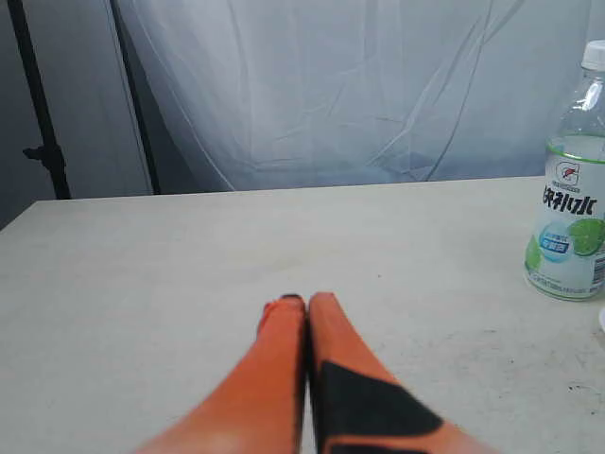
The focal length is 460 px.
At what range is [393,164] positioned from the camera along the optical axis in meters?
0.822

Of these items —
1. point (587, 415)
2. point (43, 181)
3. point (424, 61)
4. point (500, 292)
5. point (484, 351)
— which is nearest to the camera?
point (587, 415)

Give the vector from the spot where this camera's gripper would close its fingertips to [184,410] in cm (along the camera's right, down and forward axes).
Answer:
(-9.1, 12.7, 24.4)

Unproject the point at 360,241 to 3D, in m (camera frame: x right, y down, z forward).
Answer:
(0.075, 0.045, 0.585)

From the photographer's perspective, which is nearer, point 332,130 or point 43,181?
point 332,130

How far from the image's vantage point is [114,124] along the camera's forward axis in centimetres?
89.1

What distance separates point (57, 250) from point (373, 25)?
0.556m

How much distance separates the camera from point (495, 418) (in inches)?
13.51

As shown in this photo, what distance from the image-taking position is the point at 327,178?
83.5 cm

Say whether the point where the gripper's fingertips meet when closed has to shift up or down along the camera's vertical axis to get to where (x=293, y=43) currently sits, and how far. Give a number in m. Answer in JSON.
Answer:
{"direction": "up", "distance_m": 0.288}

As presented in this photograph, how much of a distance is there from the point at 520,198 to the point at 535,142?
6.97 inches

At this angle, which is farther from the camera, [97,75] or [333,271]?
[97,75]

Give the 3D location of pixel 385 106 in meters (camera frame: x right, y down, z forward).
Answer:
(0.141, -0.167, 0.780)

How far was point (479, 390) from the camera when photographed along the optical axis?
367 mm

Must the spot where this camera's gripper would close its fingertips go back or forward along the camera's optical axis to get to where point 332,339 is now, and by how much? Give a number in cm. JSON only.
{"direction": "back", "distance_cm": 2.5}

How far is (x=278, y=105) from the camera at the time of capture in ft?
2.555

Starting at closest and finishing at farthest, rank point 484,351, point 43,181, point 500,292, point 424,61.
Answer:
point 484,351, point 500,292, point 424,61, point 43,181

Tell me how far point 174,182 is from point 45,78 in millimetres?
297

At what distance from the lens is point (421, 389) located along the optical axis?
1.210ft

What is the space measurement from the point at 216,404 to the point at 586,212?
17.31 inches

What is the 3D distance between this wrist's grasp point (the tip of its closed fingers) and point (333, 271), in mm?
410

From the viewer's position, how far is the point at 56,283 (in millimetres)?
527

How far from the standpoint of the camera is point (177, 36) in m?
0.745

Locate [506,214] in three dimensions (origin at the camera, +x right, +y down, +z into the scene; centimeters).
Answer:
(28.1, 1.1, 64.1)

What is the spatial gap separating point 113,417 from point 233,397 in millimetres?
342

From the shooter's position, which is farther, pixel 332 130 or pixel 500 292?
pixel 332 130

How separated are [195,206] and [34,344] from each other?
31.0cm
